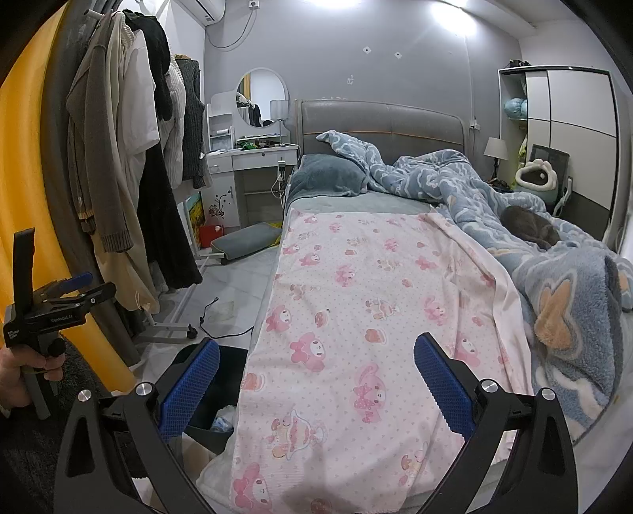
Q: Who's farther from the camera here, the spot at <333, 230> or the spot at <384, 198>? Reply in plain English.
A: The spot at <384, 198> is deeper.
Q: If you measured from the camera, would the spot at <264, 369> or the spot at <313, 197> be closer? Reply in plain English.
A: The spot at <264, 369> is nearer.
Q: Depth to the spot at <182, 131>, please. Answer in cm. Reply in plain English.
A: 87.8 centimetres.
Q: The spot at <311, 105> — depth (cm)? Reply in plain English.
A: Around 161.6 centimetres.
